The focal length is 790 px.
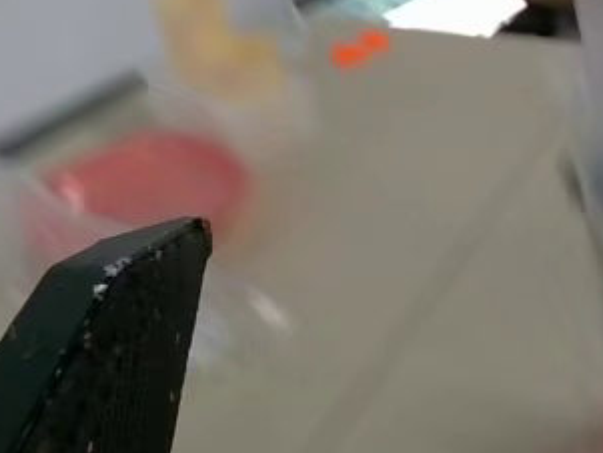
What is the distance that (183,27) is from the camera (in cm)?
60.1

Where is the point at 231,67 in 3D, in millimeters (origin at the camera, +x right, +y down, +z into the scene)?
(-50, -116, 579)

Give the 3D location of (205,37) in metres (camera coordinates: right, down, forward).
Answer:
(-0.071, -0.143, 0.598)

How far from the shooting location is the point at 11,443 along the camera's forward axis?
62 millimetres

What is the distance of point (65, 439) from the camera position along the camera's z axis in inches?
2.64

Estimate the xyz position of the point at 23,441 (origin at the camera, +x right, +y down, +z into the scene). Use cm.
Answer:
(-2.0, 1.6, 6.2)

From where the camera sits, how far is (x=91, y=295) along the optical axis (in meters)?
0.07

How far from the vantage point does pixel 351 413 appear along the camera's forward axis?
0.39m

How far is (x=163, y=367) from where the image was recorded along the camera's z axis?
0.09 m

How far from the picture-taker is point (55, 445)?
6.6 centimetres

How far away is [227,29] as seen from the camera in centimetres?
60.9

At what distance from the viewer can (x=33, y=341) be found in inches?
2.79
